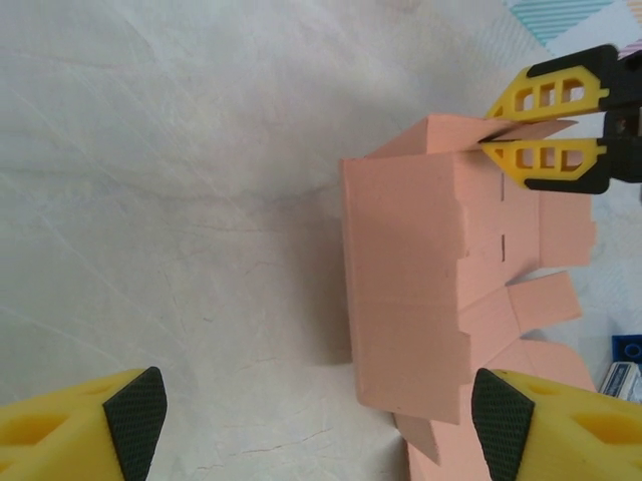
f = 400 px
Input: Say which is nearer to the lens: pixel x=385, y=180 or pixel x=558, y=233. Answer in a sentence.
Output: Pixel x=385, y=180 is nearer.
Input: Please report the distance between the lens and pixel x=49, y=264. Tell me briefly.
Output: Close to 0.127 m.
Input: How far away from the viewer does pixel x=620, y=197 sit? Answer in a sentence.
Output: It's 0.543 m away.
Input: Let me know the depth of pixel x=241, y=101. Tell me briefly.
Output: 0.189 m or so.
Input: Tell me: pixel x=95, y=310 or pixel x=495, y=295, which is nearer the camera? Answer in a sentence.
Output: The nearer one is pixel x=95, y=310.
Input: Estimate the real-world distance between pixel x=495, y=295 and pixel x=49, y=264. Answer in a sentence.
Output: They're about 0.258 m apart.
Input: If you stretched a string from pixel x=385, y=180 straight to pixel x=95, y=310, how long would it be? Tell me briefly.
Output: Straight line: 0.110 m.
